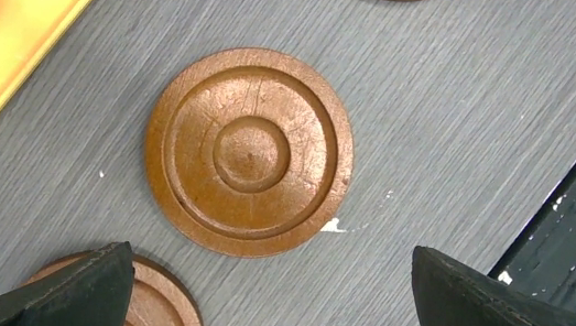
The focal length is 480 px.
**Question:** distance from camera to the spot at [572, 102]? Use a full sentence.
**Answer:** Along the camera's viewing axis, the spot at [572, 102] is 28.9cm out.

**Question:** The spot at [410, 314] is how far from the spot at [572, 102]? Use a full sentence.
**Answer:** The distance separating the spot at [572, 102] and the spot at [410, 314] is roughly 15.9cm.

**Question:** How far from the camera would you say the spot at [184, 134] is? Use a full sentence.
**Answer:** Looking through the camera, the spot at [184, 134] is about 24.6cm away.

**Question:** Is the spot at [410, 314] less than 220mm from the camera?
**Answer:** nope

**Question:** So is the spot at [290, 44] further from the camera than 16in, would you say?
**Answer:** nope

